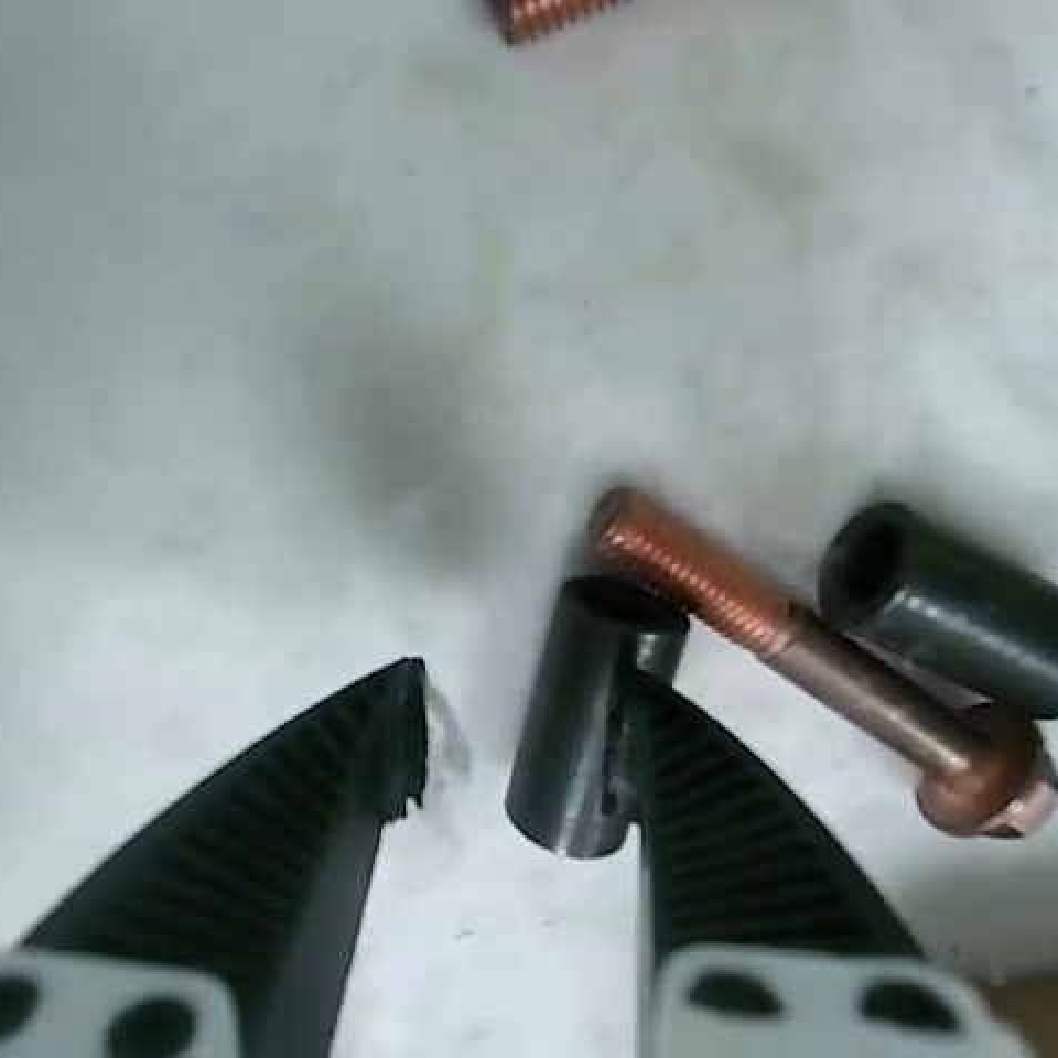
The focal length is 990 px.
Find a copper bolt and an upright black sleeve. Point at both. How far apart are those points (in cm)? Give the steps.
Copper bolt: pixel (814, 664), depth ~ 13.4 cm
Upright black sleeve: pixel (591, 715), depth ~ 13.1 cm
Offset in the image plane ~ 3.1 cm
Depth offset = 13.4 - 13.1 = 0.3 cm
Distance = sqrt(offset in the image plane**2 + depth offset**2) = sqrt(3.1**2 + 0.3**2) = 3.1 cm
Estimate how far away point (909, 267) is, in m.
0.119
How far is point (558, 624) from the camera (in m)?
0.133
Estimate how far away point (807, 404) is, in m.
0.126
